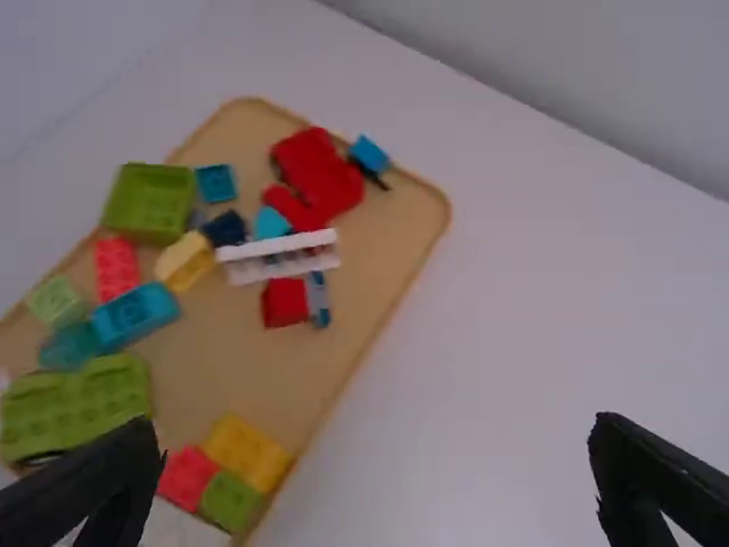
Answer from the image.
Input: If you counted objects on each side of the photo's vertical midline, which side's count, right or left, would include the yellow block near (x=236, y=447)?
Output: left
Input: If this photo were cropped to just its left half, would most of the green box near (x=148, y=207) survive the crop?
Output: yes
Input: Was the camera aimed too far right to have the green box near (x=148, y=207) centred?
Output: yes
